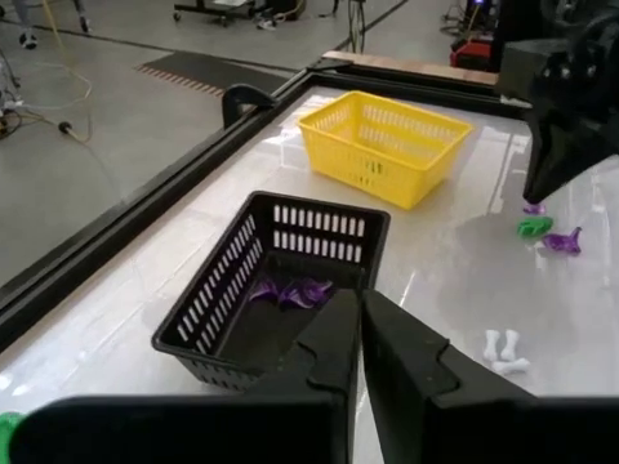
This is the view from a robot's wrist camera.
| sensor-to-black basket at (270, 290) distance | 32cm |
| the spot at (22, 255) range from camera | 163cm |
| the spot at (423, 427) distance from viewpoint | 6cm |
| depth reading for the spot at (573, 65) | 28cm |
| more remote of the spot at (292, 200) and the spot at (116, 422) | the spot at (292, 200) |
